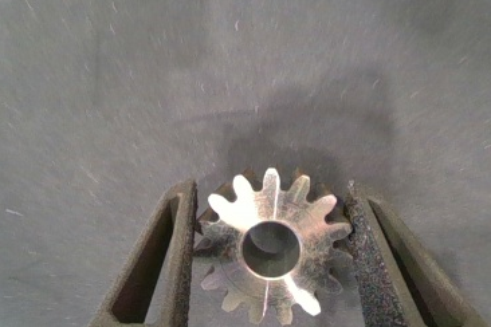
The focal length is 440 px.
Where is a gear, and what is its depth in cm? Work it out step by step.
Pixel: (252, 267)
Opposite edges: (271, 308), (278, 174)
Span in pixels = √((278 − 271)² + (308 − 174)²) = 134 px
True span ≈ 3.9 cm
Depth = focal length × true span ÷ span in pixels = 440 × 3.9 ÷ 134 = 12.8 cm
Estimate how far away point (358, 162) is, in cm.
14.7
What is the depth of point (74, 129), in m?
0.15
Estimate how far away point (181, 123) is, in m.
0.15
